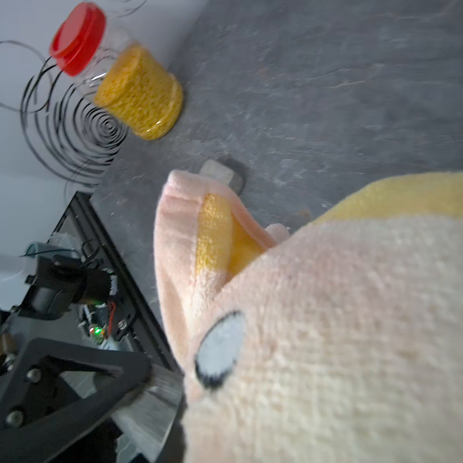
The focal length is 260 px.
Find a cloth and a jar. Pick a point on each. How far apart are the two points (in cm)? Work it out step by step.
Cloth: pixel (389, 335), depth ~ 4.6 cm
Jar: pixel (117, 73), depth ~ 44.6 cm
Gap across the image ~ 34.2 cm
Depth gap = 44.6 - 4.6 = 40.0 cm
Total distance = sqrt(gap across the image**2 + depth gap**2) = sqrt(34.2**2 + 40.0**2) = 52.6 cm
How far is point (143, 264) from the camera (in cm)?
48.9
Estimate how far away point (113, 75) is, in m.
0.442
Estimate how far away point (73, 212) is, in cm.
67.7
